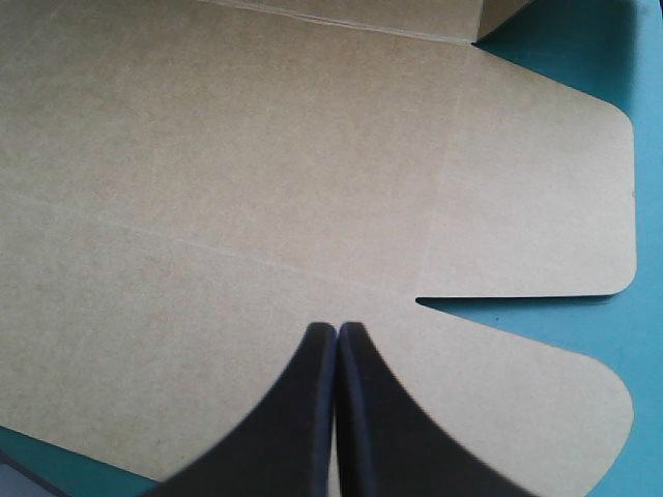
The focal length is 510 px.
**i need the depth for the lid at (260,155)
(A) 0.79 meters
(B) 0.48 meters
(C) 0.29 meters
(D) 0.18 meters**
(C)

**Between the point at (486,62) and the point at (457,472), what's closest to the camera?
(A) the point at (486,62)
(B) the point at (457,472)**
(B)

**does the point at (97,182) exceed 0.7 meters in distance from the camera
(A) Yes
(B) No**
(B)

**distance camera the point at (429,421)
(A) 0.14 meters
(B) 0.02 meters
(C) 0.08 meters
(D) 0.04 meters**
(C)

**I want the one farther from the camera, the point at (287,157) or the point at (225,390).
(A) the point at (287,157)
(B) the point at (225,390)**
(A)

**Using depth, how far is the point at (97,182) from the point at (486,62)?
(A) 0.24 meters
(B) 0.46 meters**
(A)

